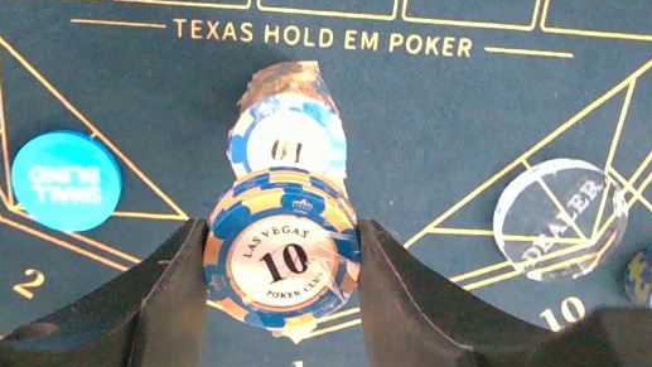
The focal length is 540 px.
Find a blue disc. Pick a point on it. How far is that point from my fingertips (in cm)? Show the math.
Where the fingertips would meet: at (287, 224), depth: about 14.9 cm
Blue disc: at (63, 172), depth: about 25.1 cm
Ahead = object depth - fingertip depth = 25.1 - 14.9 = 10.2 cm
Right of the fingertips: about -10.5 cm
Down from the fingertips: about -1.1 cm
Straight-line distance = sqrt(ahead^2 + right^2 + down^2) = sqrt(10.2^2 + (-10.5)^2 + (-1.1)^2) = 14.7 cm
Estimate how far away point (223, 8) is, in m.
0.234
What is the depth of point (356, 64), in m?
0.244
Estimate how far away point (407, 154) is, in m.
0.259
